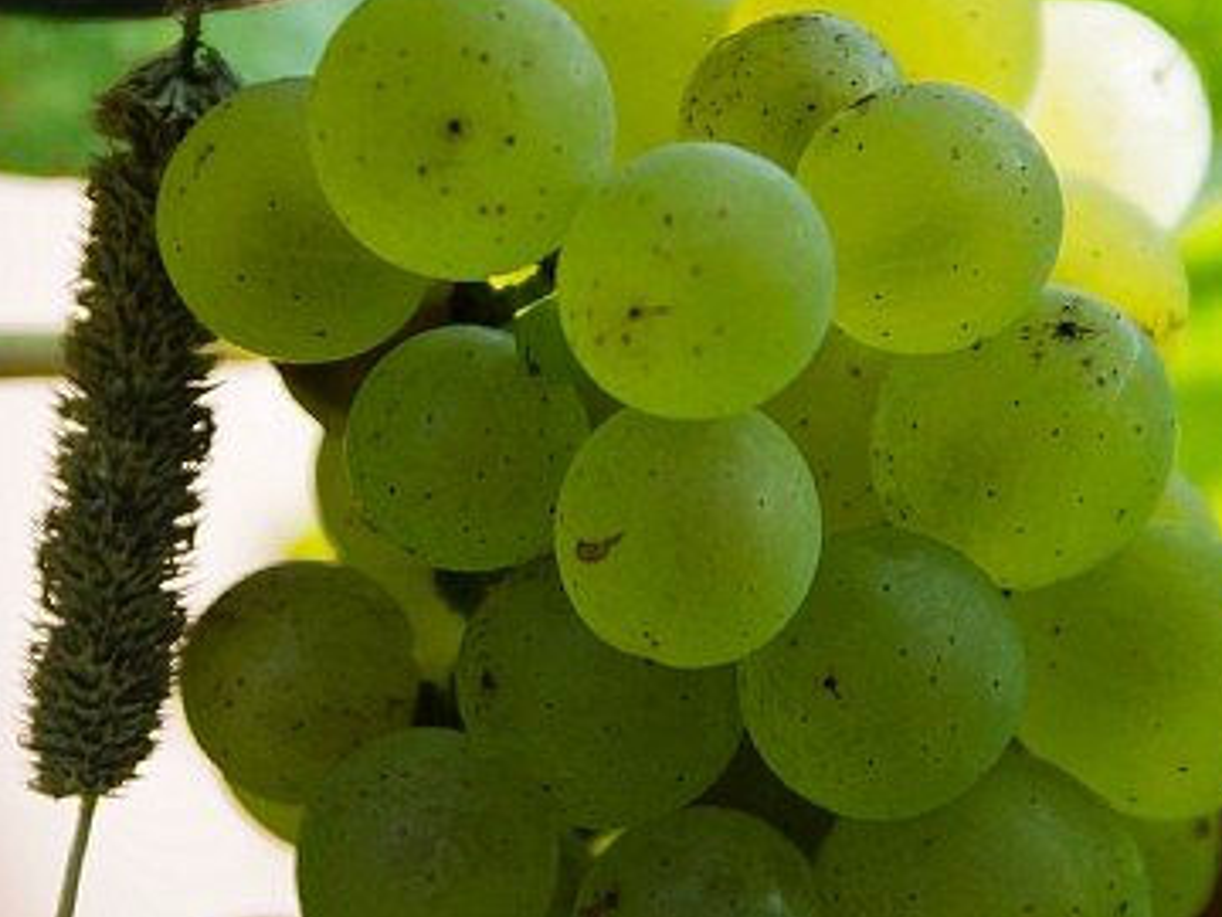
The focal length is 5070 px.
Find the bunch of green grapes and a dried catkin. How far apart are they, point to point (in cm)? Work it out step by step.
Bunch of green grapes: at (745, 680), depth ~ 28.5 cm
Dried catkin: at (120, 453), depth ~ 27.5 cm
Gap across the image ~ 3.7 cm
Depth gap = 28.5 - 27.5 = 1.0 cm
Distance = sqrt(gap across the image**2 + depth gap**2) = sqrt(3.7**2 + 1.0**2) = 3.8 cm
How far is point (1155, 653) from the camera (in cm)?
29.1
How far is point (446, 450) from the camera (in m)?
0.28
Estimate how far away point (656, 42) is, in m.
0.30
